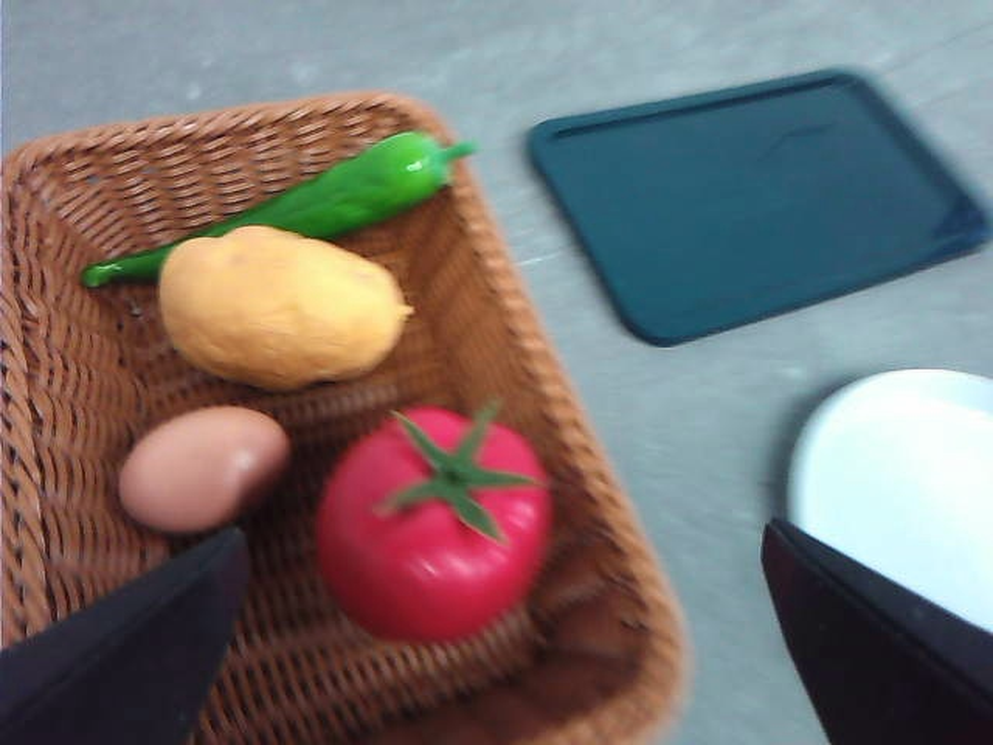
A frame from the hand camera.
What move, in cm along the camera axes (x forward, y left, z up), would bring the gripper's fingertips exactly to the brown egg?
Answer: 13.1, 11.0, -0.4
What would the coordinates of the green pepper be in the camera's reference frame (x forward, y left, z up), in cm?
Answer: 31.6, 8.7, 7.6
